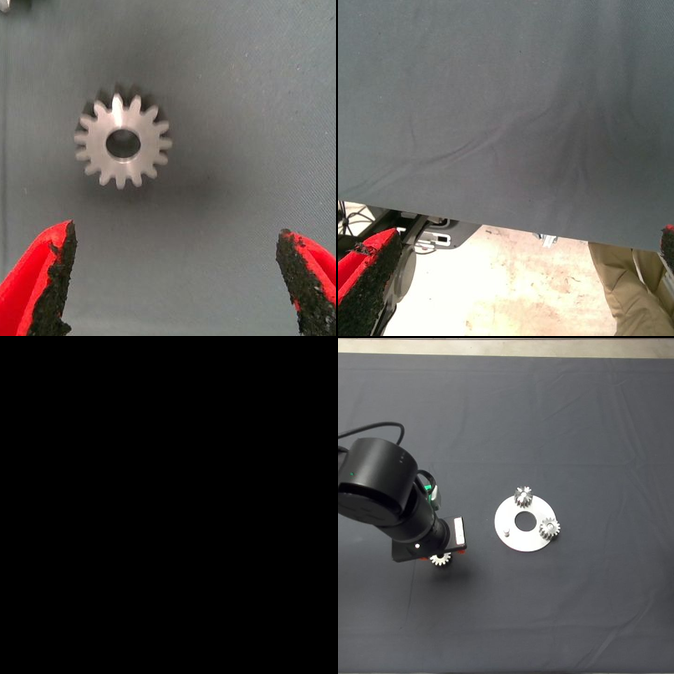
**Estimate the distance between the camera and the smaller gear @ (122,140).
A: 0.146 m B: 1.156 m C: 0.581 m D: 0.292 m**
A: 0.146 m

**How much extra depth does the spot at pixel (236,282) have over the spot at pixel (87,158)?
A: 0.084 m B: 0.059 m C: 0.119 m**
A: 0.084 m

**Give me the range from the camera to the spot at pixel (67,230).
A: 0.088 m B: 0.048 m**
A: 0.088 m

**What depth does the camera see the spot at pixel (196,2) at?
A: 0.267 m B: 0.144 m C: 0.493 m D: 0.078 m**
B: 0.144 m

